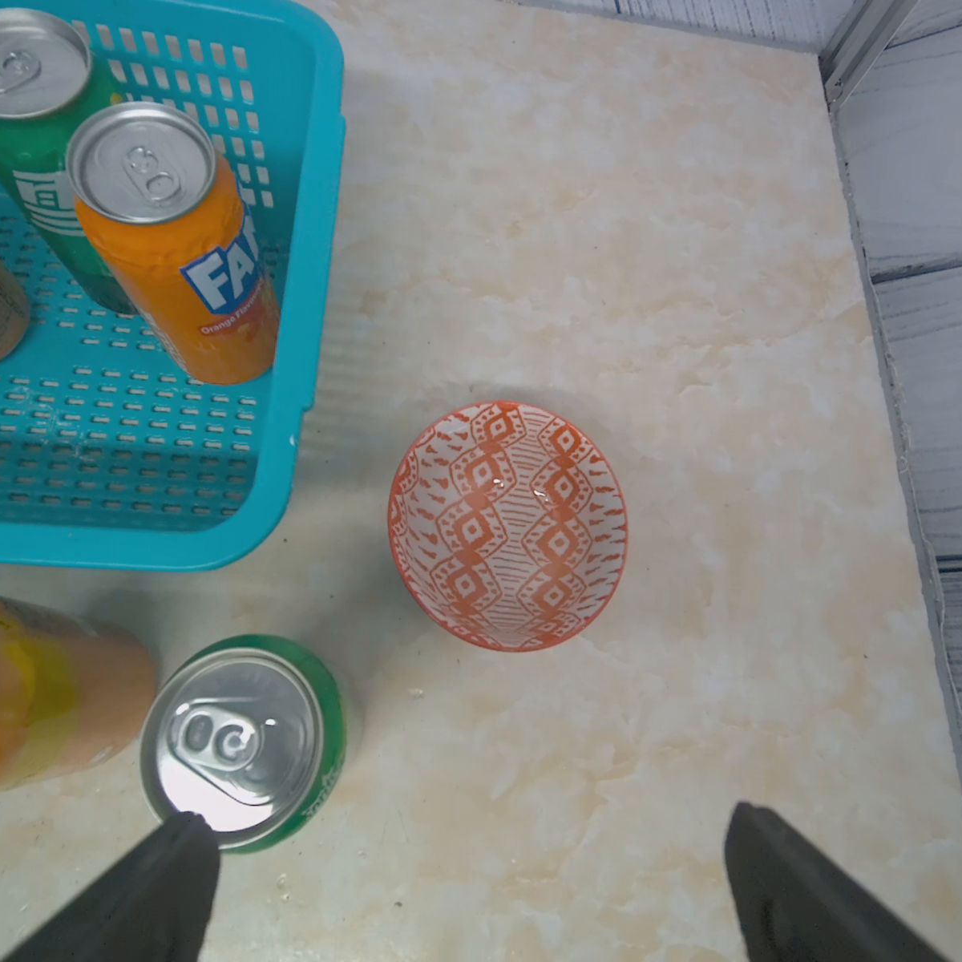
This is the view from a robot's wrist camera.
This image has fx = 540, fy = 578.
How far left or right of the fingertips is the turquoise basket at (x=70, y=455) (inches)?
Left by 8.6 inches.
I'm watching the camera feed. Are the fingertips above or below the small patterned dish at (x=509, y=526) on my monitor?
Below.
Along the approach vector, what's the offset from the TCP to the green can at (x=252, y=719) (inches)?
2.4 inches.
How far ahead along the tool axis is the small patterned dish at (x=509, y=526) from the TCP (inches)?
8.0 inches.
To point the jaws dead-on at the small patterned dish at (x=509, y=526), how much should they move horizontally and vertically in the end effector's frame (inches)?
Right by 0.7 inches / down by 2.1 inches.
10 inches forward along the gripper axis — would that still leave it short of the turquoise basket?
No.
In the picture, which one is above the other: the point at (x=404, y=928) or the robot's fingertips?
The robot's fingertips.
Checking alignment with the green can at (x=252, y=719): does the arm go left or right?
Left.
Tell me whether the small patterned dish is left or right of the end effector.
Right.
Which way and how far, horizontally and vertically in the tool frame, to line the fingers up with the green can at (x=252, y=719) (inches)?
Left by 2.8 inches / down by 1.7 inches.
